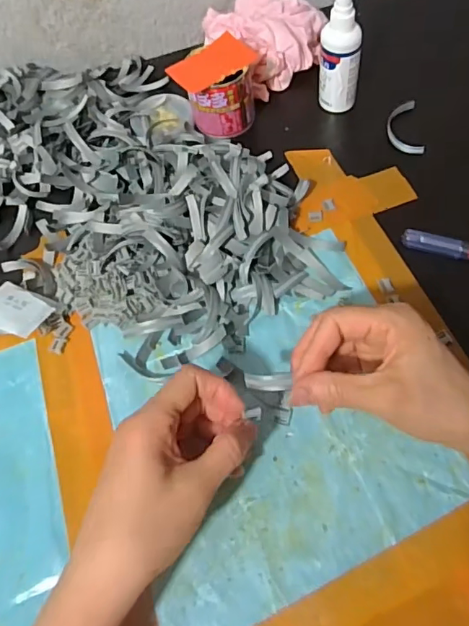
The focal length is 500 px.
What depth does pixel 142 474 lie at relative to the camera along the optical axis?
0.30 m

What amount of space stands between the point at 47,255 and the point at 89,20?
27.4cm

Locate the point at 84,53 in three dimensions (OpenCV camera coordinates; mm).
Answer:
(-173, -300, 544)

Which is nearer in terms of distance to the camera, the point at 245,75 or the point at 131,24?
the point at 245,75

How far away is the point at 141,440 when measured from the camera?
1.011 ft

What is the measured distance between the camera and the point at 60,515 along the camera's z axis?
0.37 metres

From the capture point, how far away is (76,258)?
44.9 cm

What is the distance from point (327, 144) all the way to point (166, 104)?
0.601ft

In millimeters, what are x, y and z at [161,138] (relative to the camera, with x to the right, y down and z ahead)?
(-74, -181, 495)

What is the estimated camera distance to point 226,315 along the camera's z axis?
16.19 inches

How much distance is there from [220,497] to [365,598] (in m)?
0.11

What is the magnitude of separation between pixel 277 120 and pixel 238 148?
85 millimetres

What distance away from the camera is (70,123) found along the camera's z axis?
488mm

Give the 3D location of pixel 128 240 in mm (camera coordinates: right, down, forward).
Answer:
(-91, -68, 438)

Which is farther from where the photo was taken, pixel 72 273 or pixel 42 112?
pixel 42 112

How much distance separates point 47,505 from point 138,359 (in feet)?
0.35

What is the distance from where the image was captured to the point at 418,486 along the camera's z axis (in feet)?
1.17

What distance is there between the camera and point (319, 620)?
1.083 feet

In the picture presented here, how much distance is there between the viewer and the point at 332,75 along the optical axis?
1.502 ft

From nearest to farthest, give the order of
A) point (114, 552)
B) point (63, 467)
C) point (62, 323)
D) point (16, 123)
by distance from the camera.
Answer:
point (114, 552) < point (63, 467) < point (62, 323) < point (16, 123)

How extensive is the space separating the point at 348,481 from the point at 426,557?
6.2 centimetres

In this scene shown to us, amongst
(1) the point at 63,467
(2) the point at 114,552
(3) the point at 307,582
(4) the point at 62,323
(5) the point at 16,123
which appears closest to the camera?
(2) the point at 114,552

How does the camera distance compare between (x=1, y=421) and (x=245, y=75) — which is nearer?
(x=1, y=421)
